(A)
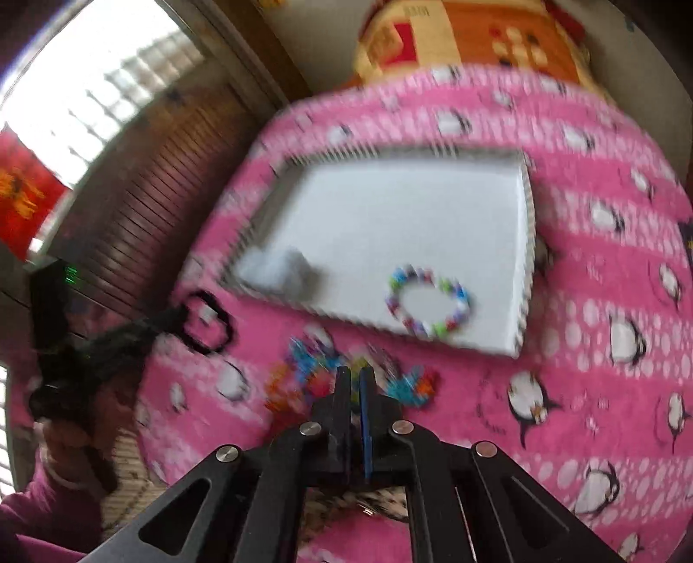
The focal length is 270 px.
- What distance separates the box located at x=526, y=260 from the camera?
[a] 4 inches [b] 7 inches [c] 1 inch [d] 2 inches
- b
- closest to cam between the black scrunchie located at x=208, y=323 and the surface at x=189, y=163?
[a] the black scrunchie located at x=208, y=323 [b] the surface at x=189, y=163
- a
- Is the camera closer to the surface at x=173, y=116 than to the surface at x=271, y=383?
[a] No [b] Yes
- a
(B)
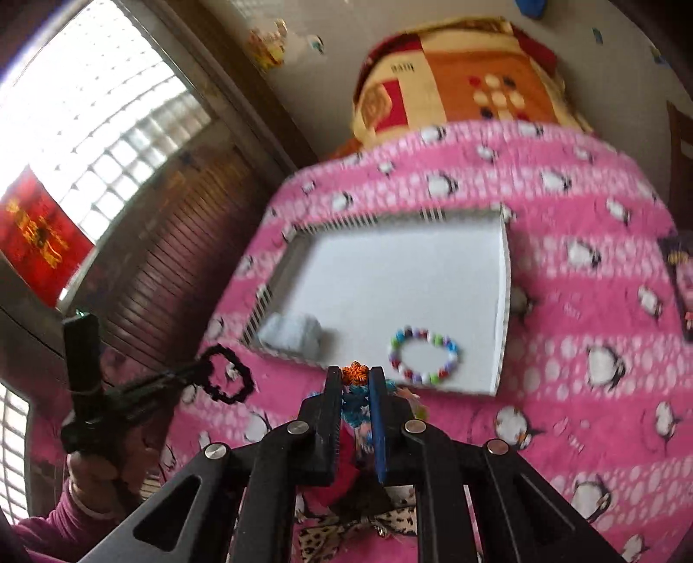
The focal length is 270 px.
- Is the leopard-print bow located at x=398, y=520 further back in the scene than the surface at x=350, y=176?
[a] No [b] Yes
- a
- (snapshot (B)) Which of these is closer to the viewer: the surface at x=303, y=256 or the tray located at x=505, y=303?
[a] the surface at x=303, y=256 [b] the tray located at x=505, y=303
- b
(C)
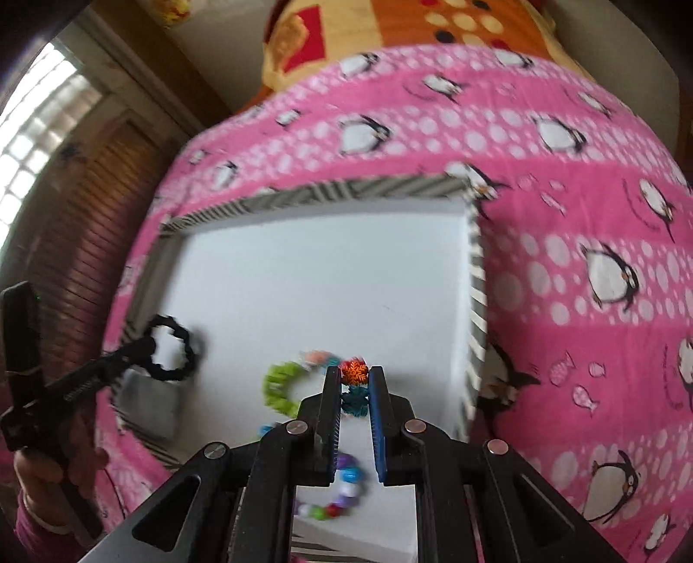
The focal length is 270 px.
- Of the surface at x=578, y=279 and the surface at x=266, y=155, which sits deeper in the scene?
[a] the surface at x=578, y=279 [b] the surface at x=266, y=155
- b
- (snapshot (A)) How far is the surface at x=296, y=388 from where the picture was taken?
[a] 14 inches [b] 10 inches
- b
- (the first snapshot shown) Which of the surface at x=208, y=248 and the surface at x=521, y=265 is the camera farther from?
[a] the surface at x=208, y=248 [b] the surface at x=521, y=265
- a
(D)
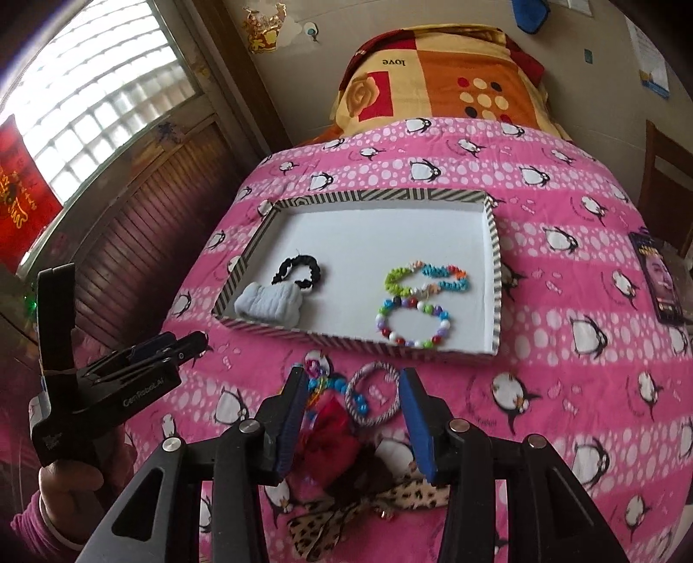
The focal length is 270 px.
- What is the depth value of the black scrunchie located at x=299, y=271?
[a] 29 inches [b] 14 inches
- b
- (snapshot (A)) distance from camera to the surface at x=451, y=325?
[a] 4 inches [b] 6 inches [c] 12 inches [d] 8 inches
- d
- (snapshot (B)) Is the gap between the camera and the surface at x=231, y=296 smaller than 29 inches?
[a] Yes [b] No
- a
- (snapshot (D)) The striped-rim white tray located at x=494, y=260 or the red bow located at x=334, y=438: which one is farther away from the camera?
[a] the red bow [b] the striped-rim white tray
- b
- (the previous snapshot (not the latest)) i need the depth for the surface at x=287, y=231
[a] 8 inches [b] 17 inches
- a
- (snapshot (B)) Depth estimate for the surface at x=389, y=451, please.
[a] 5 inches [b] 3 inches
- b
